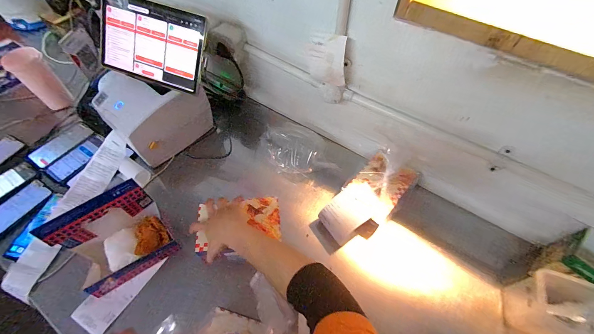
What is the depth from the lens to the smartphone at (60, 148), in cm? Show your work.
Edge pixels: (33, 163), (87, 126)
Actual size across the line of sight ≈ 17.8 cm
Apparent size = sqrt((87 - 33)^2 + (163 - 126)^2) = 65 px
Focal length ≈ 280 px
Depth = focal length * actual size / apparent size = 280 * 17.8 / 65 = 76.7 cm
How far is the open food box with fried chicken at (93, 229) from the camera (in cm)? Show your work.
Edge pixels: (47, 244), (143, 188)
Actual size across the line of sight ≈ 21.7 cm
Apparent size = sqrt((143 - 47)^2 + (244 - 188)^2) = 111 px
Depth = focal length * actual size / apparent size = 280 * 21.7 / 111 = 54.7 cm
